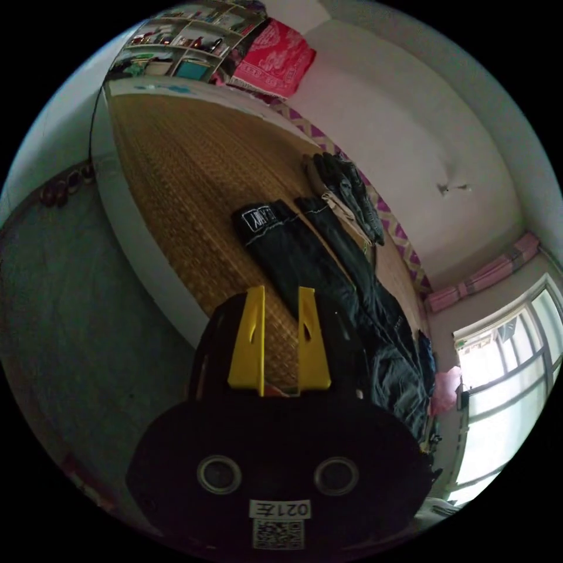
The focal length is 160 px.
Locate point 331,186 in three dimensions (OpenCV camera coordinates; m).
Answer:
(0.187, -0.393, 0.566)

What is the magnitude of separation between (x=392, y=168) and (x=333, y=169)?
6.419 feet

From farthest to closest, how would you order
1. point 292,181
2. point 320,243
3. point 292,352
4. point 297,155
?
point 297,155, point 292,181, point 320,243, point 292,352

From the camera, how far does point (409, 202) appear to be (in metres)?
1.73

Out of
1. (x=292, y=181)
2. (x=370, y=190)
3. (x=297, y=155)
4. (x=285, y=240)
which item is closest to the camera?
(x=285, y=240)

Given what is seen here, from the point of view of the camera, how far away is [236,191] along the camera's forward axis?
309 millimetres

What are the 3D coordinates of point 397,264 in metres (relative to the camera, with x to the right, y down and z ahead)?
(1.152, -0.227, 1.428)

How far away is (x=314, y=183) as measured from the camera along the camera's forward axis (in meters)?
0.58

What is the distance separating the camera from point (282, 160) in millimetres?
568

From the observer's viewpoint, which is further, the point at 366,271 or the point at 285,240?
the point at 366,271

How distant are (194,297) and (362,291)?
1.471ft

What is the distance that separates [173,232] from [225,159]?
0.927 ft

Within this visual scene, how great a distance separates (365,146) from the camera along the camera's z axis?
1.58 meters

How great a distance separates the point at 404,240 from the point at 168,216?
2789 mm

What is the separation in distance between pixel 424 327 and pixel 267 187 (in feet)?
6.89

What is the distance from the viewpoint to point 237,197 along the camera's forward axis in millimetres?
304

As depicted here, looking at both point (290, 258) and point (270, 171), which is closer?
point (290, 258)

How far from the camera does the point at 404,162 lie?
145.2 centimetres

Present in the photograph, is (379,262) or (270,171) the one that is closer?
(270,171)

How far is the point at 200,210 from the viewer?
23.3 centimetres

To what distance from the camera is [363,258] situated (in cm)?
59.3

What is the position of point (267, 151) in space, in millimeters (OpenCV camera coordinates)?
(-63, -536, 526)

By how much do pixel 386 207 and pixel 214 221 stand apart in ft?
8.30
